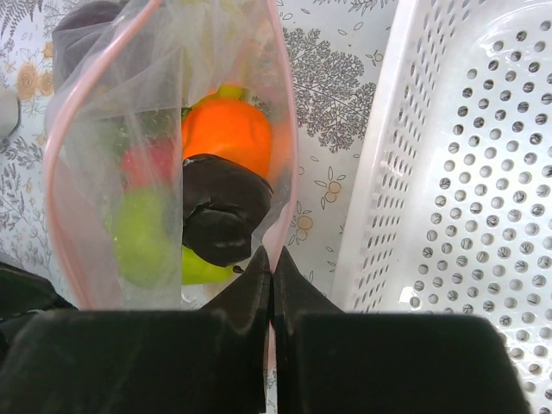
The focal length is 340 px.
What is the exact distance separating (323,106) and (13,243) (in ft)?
1.44

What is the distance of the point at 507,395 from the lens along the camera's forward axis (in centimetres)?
2.9

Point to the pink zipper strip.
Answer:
(293, 129)

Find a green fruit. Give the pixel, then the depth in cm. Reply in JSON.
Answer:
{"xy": [142, 237], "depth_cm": 19.4}

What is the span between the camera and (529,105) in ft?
0.67

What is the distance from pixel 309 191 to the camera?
269mm

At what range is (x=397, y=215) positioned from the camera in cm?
21.7

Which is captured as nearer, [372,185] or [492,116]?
[372,185]

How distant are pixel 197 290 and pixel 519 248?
255 mm

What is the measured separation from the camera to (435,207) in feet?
0.74

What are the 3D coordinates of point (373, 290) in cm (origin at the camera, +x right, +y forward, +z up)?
(6.1, 21.2, -5.0)

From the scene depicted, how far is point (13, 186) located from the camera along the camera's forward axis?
43.7 centimetres

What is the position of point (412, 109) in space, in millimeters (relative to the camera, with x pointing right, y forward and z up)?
(77, 189, 57)

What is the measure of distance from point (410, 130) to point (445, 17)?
64 millimetres

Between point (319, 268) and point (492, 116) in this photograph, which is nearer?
point (492, 116)

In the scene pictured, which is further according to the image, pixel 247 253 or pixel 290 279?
pixel 247 253

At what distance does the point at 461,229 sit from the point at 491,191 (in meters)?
0.03

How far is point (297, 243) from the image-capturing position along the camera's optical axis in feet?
0.90

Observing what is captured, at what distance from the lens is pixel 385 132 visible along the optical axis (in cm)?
16.2

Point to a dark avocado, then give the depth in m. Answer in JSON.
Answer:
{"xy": [222, 209], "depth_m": 0.168}
